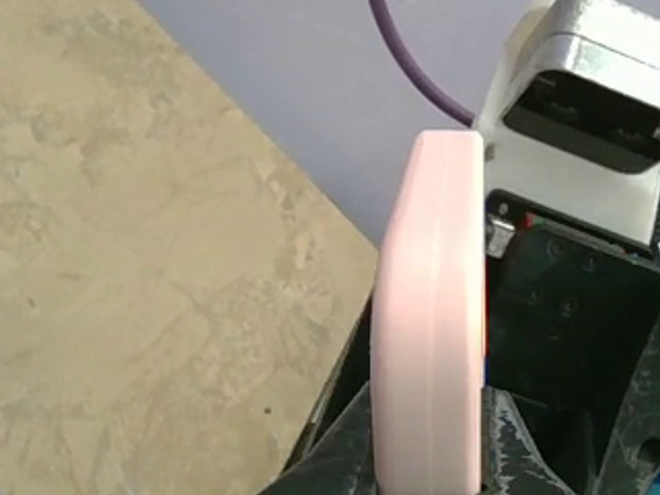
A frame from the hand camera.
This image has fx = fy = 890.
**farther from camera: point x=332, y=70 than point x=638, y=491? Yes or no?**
Yes

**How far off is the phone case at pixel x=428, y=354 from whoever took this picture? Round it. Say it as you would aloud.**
Ten centimetres

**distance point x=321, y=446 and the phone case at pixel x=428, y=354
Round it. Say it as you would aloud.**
Two centimetres

